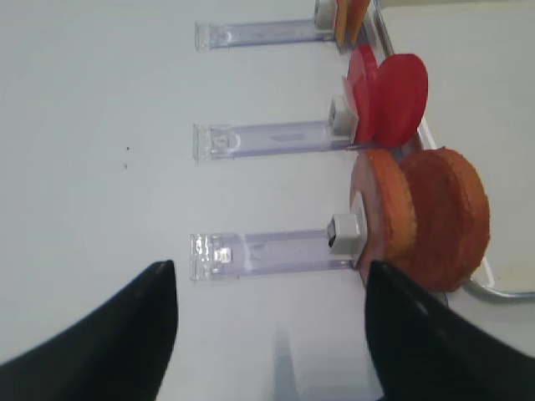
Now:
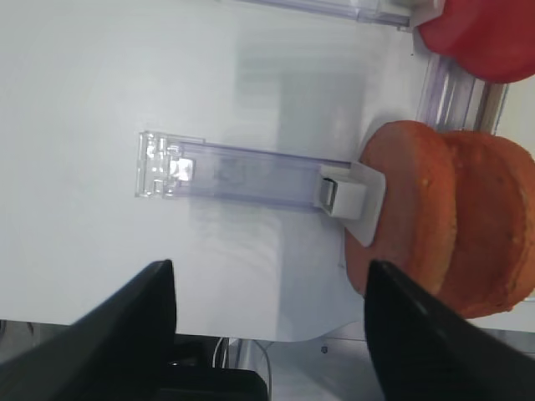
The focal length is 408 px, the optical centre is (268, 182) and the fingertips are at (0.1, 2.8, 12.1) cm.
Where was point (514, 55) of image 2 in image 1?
[404, 120]
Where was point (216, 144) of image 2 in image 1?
[245, 235]
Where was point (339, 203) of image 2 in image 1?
[339, 228]
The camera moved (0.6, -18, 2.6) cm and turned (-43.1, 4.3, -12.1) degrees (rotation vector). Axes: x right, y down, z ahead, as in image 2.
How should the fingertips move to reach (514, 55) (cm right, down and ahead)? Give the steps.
In image 1: (404, 120)
Lens distortion: small
With the camera's turn undone = (404, 120) rotated by (43.1, -4.3, 12.1) degrees = (490, -265)
Shift in y = -265 - 55 = -320 px
Pixels from centre = -265 - 182 = -447 px
Depth = (focal length × move down - pixels from centre × move ahead) / shift = (408 × (-18) - (-447) × 2.6) / (-320) = (-7344 - (-1162.2)) / (-320) = -6181.8 / (-320) = 19.3 cm
Right of the camera ≈ 11.5 cm
Down from the camera ≈ -5.9 cm
From the fingertips = (right, down, depth) - fingertips = (11.5, -5.9, 19.3) - (0.1, 2.8, 12.1) = (11.4, -8.7, 7.2) cm
Would the fingertips close on that exact spot? no
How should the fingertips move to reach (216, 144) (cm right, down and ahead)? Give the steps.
In image 1: (245, 235)
Lens distortion: small
With the camera's turn undone = (245, 235) rotated by (43.1, -4.3, 12.1) degrees = (230, -122)
Shift in y = -122 - 144 = -266 px
Pixels from centre = -122 - 182 = -304 px
Depth = (focal length × move down - pixels from centre × move ahead) / shift = (408 × (-18) - (-304) × 2.6) / (-266) = (-7344 - (-790.4)) / (-266) = -6553.6 / (-266) = 24.6 cm
Right of the camera = (x - centre x) × depth / focal length = (216 - 268) × 24.6 / 408 = -3.1 cm
Down from the camera = (y - centre y) × depth / focal length = (144 - 182) × 24.6 / 408 = -2.3 cm
From the fingertips = (right, down, depth) - fingertips = (-3.1, -2.3, 24.6) - (0.1, 2.8, 12.1) = (-3.2, -5.1, 12.5) cm
Would the fingertips close on that exact spot? no
